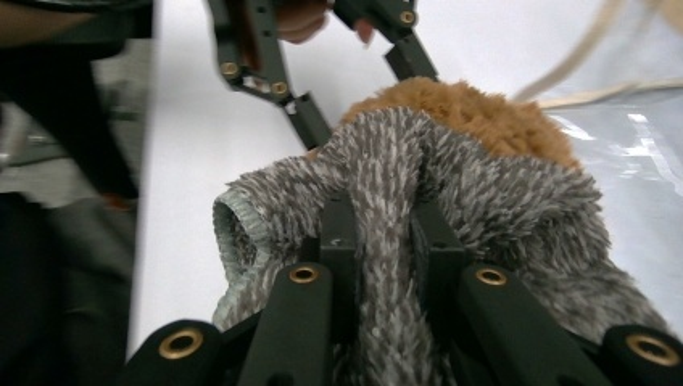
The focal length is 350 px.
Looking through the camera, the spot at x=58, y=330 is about 26 cm away.
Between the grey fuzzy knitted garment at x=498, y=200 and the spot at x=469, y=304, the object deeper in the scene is the grey fuzzy knitted garment at x=498, y=200.
